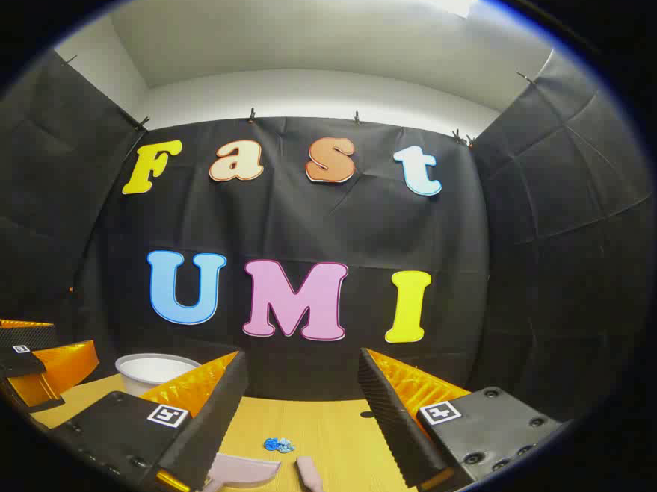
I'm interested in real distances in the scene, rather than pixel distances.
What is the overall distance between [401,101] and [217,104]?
3.478 feet

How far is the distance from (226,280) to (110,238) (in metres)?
0.575

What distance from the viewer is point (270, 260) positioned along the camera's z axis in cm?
72.0

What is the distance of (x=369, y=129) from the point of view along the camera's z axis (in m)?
0.934

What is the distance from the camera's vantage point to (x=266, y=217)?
0.755 m

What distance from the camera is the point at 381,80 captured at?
3.905ft

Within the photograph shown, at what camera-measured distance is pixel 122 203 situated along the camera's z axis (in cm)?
69.3

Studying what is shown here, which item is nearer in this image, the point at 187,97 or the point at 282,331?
the point at 282,331

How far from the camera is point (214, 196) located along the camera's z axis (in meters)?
0.759

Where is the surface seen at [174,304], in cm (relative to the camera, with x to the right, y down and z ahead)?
(-51.0, 22.5, 65.4)

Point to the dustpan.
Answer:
(239, 473)

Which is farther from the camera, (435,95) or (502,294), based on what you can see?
(435,95)

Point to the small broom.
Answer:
(310, 475)

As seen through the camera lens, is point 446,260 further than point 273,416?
Yes

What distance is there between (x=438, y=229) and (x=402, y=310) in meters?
0.362

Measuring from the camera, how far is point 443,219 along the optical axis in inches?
32.98

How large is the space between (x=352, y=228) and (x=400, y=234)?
171 mm

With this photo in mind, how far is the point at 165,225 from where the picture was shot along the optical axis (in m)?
0.704

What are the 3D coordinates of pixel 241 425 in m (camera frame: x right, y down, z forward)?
(-0.217, 0.560, 0.441)
